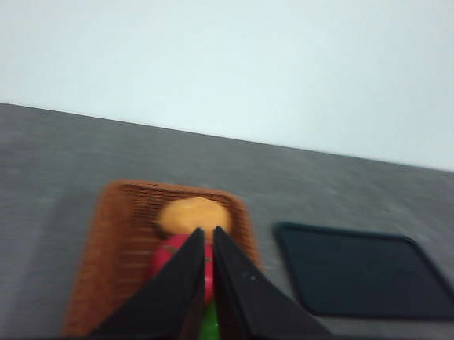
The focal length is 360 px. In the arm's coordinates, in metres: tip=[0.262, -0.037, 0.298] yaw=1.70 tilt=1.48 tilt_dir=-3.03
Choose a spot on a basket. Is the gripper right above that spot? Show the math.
Basket: pixel (117, 254)
Going straight down, the gripper lands: below the picture
Error right in the picture ≈ -0.064 m
Error up in the picture ≈ 0.238 m
Picture right, in the arm's axes = (cos(yaw), sin(yaw)) = (cos(1.70), sin(1.70)) = (-0.129, 0.992)
Picture up, in the arm's axes = (-sin(yaw), cos(yaw)) = (-0.992, -0.129)
Move = error right · picture right + error up · picture up = -0.064 · (-0.129, 0.992) + 0.238 · (-0.992, -0.129) = (-0.228, -0.094) m
Goal = tip + move = (0.262, -0.037) + (-0.228, -0.094) = (0.034, -0.131) m
Length of the move = √((-0.228)² + (-0.094)²) = 0.247 m
Lined up (within 0.02 m)? 0.247 ≥ 0.02, so no
